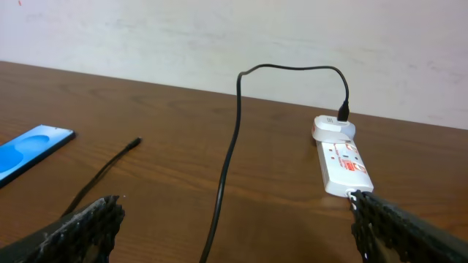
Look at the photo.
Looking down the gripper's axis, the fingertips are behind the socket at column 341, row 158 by 25 centimeters.
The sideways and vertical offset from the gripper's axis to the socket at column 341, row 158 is 17 centimeters right and 13 centimeters down.
